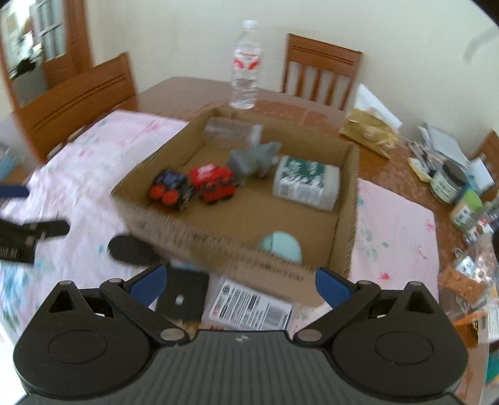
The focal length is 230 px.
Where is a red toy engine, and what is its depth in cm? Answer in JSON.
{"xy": [212, 180], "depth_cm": 28.9}
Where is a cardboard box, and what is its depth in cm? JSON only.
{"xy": [217, 236], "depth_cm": 19.8}
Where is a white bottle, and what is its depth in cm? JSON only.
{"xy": [248, 51], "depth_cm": 41.1}
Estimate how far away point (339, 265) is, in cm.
20.7
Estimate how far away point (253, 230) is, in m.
0.284
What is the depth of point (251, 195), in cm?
31.7
